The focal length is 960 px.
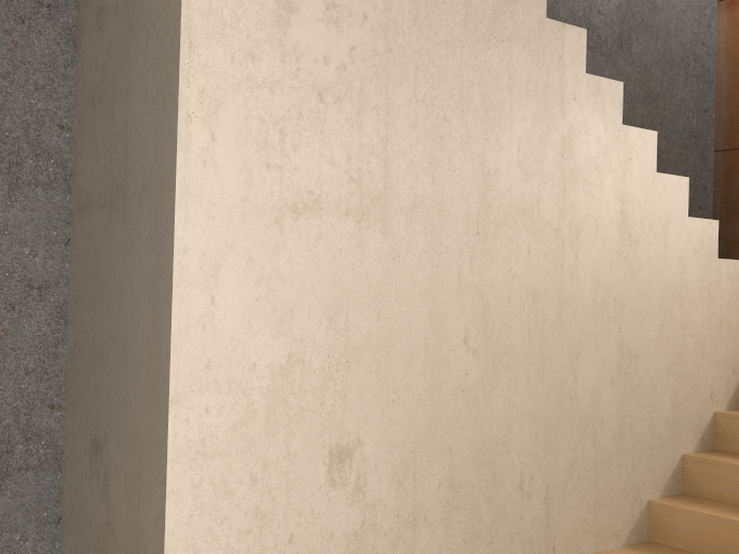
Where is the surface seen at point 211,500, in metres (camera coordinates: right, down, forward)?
(-0.47, 0.67, 2.87)

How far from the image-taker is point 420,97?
133 inches

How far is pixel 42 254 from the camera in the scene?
3.34 metres

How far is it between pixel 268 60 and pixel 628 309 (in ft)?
6.62

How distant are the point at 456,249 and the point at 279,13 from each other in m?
1.07

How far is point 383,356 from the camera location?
3289 millimetres

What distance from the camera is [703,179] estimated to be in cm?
593

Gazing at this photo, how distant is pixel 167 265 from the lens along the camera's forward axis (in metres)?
2.81

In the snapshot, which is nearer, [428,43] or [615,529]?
[428,43]

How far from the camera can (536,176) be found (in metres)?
3.77

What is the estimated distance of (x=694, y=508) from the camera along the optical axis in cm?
412

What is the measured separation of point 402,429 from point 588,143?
4.83 feet

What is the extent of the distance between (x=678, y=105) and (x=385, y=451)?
343 cm

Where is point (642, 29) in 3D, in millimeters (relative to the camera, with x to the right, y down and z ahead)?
(1556, -1414, 5528)

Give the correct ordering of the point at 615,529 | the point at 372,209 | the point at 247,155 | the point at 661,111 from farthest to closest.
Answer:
the point at 661,111 → the point at 615,529 → the point at 372,209 → the point at 247,155

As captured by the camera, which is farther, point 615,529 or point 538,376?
point 615,529

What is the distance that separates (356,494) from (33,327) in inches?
49.9

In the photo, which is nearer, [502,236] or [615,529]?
[502,236]

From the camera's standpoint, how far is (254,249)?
9.69ft

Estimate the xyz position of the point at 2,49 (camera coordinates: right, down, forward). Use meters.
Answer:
(-1.26, -0.79, 3.24)

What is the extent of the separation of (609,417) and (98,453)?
2.12 meters

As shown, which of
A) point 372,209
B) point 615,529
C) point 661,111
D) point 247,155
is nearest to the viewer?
point 247,155

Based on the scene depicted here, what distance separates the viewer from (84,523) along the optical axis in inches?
127
